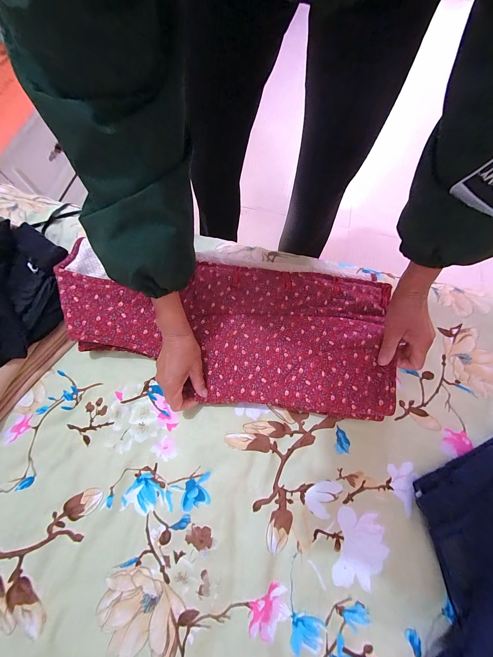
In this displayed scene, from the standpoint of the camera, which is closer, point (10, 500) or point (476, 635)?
point (476, 635)

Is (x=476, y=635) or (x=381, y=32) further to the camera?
(x=381, y=32)

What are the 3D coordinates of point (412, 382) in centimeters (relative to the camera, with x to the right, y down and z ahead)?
(28.5, 9.3, 41.1)

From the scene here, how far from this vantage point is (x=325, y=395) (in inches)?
14.24

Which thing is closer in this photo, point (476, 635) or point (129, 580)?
point (476, 635)

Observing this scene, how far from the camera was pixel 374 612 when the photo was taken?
32.3 cm

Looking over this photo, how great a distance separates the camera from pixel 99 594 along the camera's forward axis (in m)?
0.335

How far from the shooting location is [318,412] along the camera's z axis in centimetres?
38.6

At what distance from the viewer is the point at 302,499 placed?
0.362 meters

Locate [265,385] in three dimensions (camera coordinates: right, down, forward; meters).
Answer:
(0.029, 0.087, 0.369)

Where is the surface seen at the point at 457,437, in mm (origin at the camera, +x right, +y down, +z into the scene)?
(336, 175, 382)

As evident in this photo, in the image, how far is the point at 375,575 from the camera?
334mm

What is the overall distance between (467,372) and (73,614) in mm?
702

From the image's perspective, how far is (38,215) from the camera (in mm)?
507

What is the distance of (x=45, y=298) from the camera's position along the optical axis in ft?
1.275

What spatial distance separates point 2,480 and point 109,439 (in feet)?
0.538

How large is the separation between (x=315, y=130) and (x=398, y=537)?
691 mm

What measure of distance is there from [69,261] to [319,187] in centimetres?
50.4

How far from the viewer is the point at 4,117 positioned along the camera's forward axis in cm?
61.4

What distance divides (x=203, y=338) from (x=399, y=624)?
47.4 cm

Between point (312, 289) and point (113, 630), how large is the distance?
563 mm
